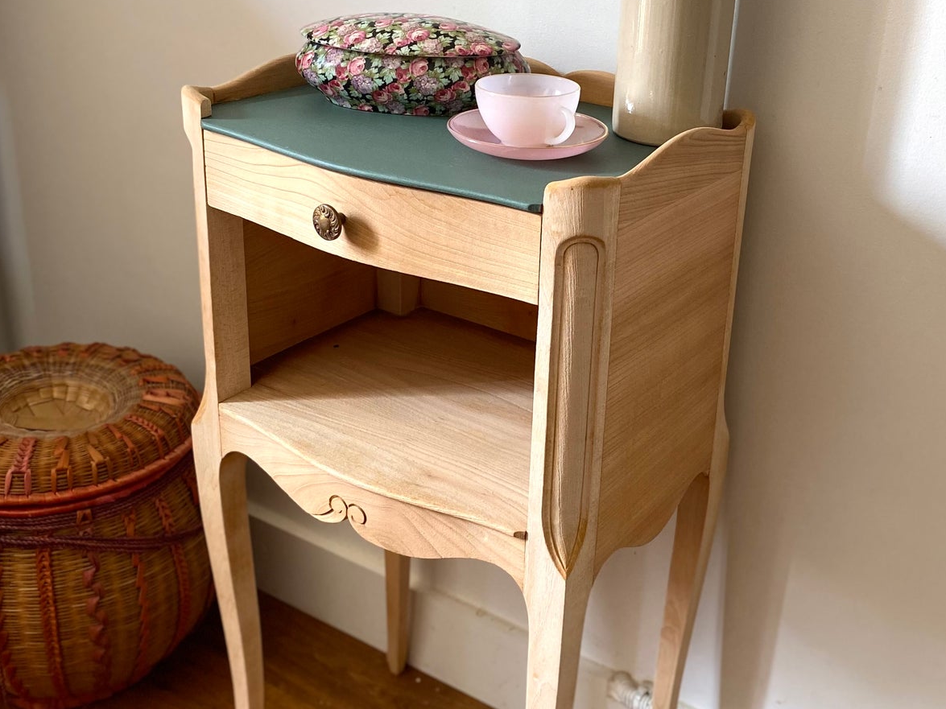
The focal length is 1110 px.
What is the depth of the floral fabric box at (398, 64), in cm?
103.5
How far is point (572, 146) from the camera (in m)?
0.976
